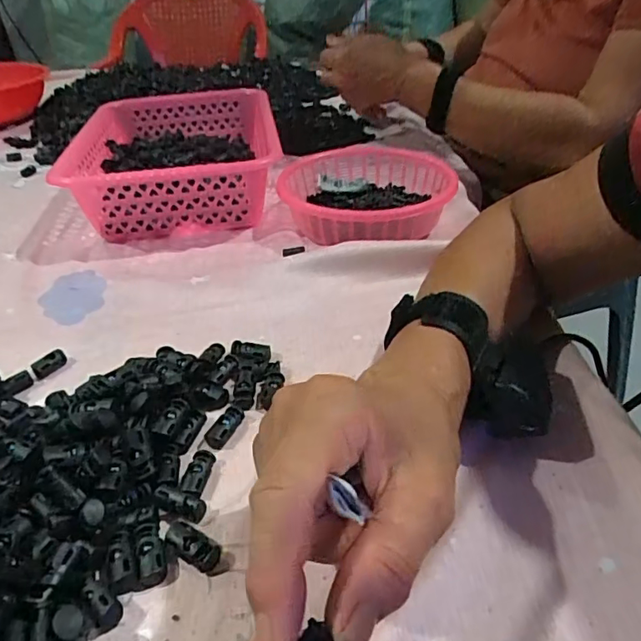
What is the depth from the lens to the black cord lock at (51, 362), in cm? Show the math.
Opposite edges: (33, 373), (65, 354)
Actual size across the view ~ 2.7 cm
Apparent size = sqrt((65 - 33)**2 + (373 - 354)**2) = 37 px
Focal length ~ 530 px
Depth = focal length * actual size / apparent size = 530 * 2.7 / 37 = 38.7 cm
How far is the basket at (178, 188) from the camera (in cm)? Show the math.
Opposite edges: (47, 179), (283, 153)
Actual size across the view ~ 27.7 cm
Apparent size = sqrt((283 - 47)**2 + (179 - 153)**2) = 237 px
Depth = focal length * actual size / apparent size = 530 * 27.7 / 237 = 61.9 cm
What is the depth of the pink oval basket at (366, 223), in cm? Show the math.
Opposite edges: (276, 191), (458, 178)
Actual size across the view ~ 18.5 cm
Apparent size = sqrt((458 - 276)**2 + (191 - 178)**2) = 182 px
Depth = focal length * actual size / apparent size = 530 * 18.5 / 182 = 53.9 cm
